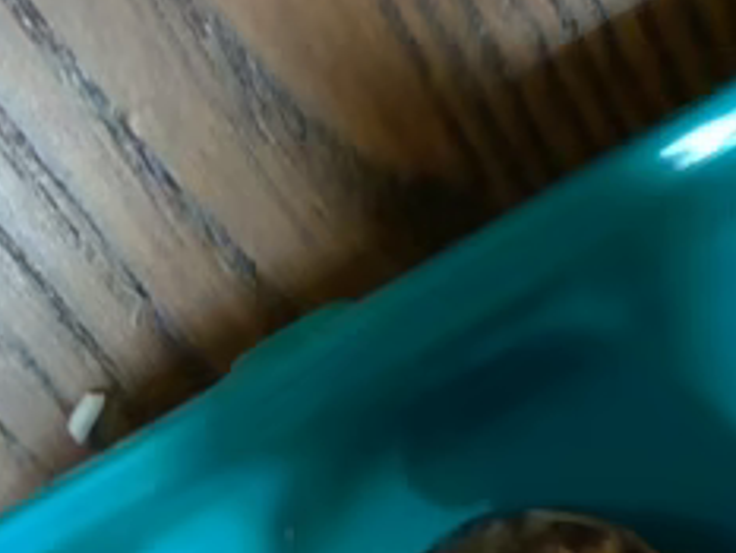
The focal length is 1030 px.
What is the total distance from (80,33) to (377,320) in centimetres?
3.4

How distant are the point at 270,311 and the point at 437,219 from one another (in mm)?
18

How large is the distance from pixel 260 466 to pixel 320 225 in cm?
2.4

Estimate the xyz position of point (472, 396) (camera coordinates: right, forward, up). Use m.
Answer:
(0.010, 0.097, -0.011)

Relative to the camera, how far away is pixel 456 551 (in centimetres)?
9.6

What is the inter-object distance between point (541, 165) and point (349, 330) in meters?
0.02

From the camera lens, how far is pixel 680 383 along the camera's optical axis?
9.3cm

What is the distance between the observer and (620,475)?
98mm

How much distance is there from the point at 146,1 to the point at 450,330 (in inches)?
1.45

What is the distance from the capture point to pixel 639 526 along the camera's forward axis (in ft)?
0.33

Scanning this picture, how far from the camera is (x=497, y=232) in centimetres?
8.4

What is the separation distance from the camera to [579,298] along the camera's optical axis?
9.1 cm

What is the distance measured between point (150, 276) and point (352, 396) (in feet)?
0.07

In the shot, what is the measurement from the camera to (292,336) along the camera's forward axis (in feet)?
0.29

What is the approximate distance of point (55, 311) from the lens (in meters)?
0.10

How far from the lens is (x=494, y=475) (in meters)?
0.10

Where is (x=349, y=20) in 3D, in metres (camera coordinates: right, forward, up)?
(-0.001, 0.088, 0.021)

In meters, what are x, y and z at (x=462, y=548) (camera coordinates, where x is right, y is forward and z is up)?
(0.009, 0.096, -0.025)
